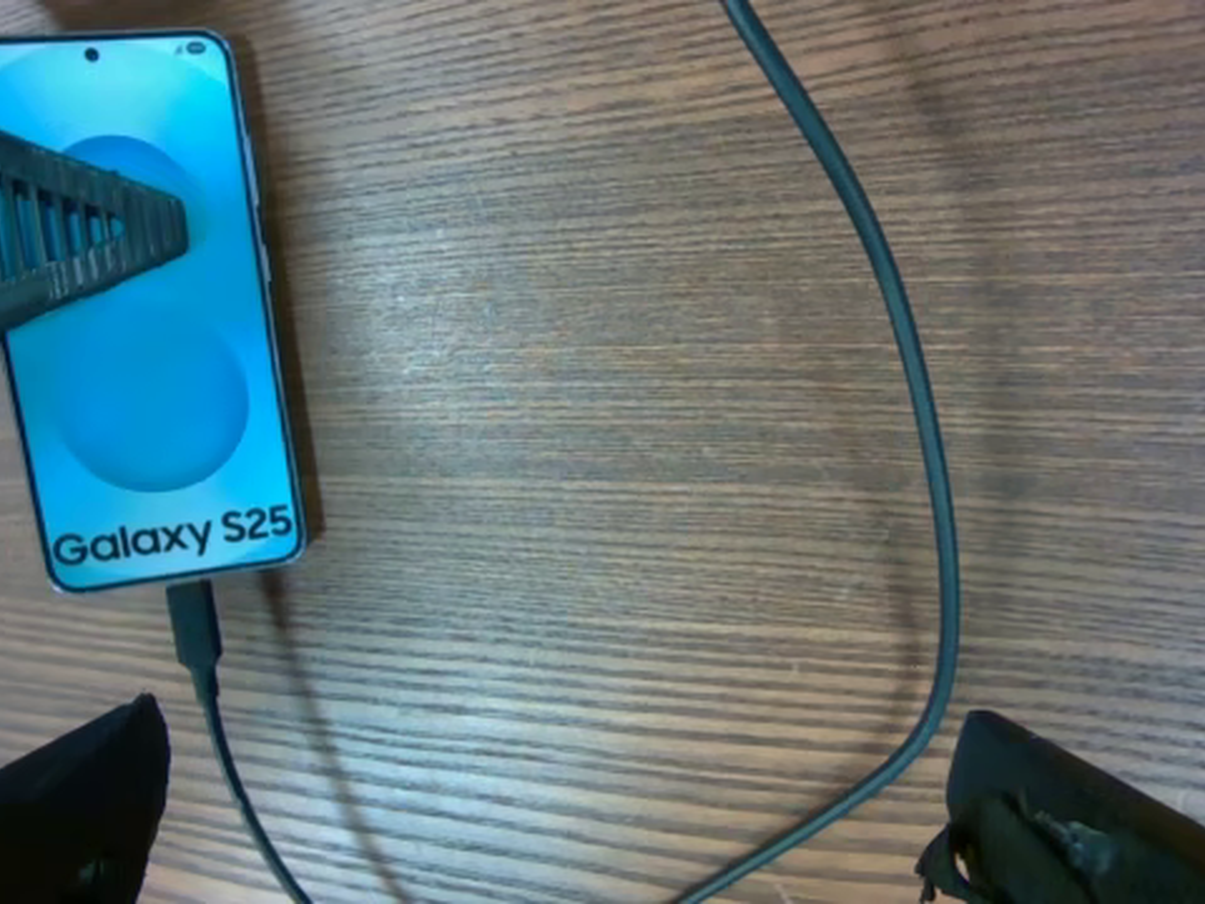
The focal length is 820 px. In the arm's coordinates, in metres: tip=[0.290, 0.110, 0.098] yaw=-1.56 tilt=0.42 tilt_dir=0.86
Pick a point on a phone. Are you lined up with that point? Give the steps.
Phone: pixel (146, 385)
Spot straight below the gripper: (706, 529)
Offset right in the picture ≈ -0.143 m
Offset up in the picture ≈ 0.033 m
Picture right, in the arm's axes = (cos(yaw), sin(yaw)) = (cos(-1.56), sin(-1.56)) = (0.011, -1.000)
Picture up, in the arm's axes = (-sin(yaw), cos(yaw)) = (1.000, 0.011)
Move = offset right × picture right + offset up × picture up = -0.143 × (0.011, -1.000) + 0.033 × (1.000, 0.011) = (0.031, 0.143) m
New position = tip + move = (0.290, 0.110) + (0.031, 0.143) = (0.321, 0.253) m
Distance to move = √(0.031² + 0.143²) = 0.146 m
Lined up (within 0.02 m)? 0.146 ≥ 0.02, so no
